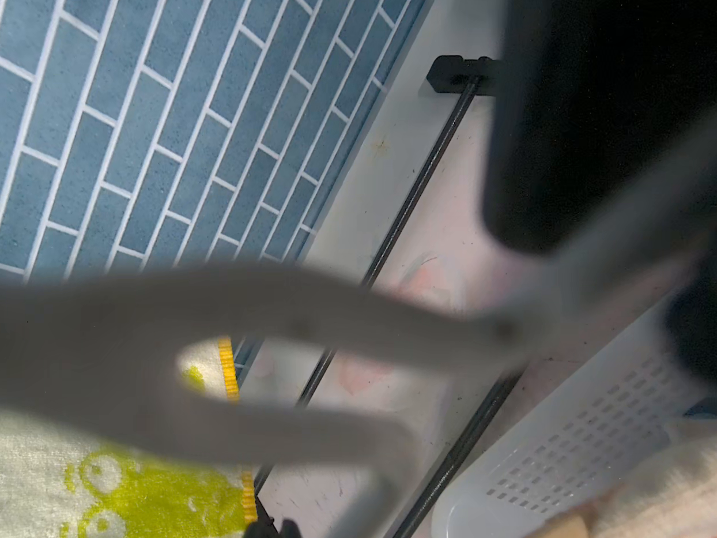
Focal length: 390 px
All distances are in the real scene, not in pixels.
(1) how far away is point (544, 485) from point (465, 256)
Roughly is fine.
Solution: Approx. 20 cm.
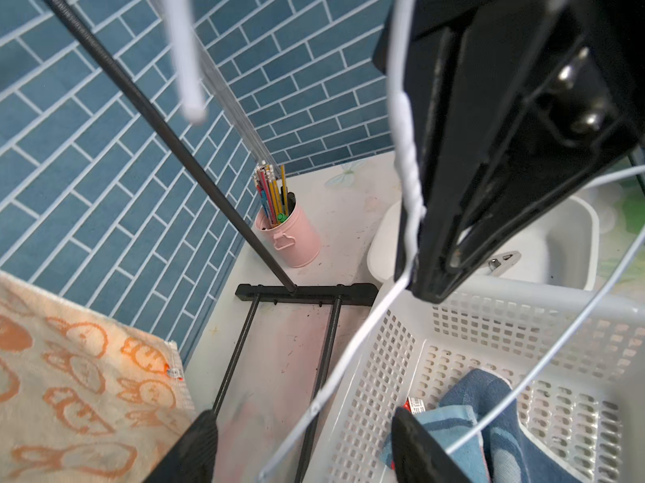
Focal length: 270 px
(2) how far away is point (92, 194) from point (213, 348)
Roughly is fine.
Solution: Approx. 34 cm.
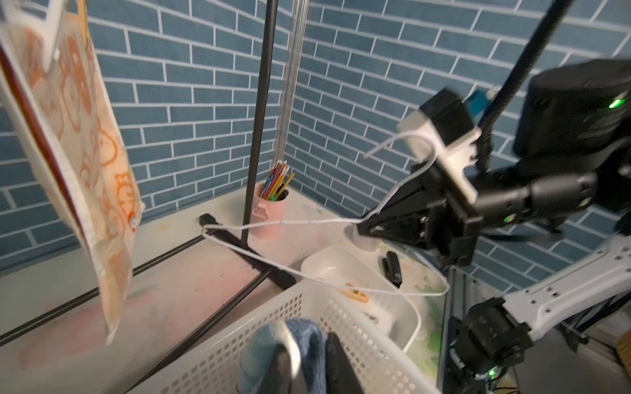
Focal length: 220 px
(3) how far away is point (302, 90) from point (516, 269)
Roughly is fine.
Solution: Approx. 83 cm.
